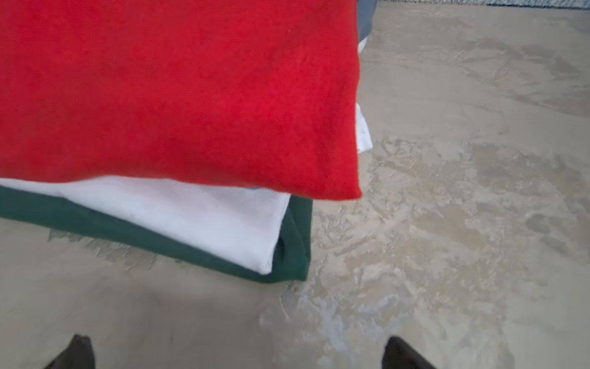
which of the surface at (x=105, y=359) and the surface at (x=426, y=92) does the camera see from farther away The surface at (x=426, y=92).
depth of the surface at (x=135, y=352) Approximately 5.2 inches.
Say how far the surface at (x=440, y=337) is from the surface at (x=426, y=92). Approximately 7.5 inches.
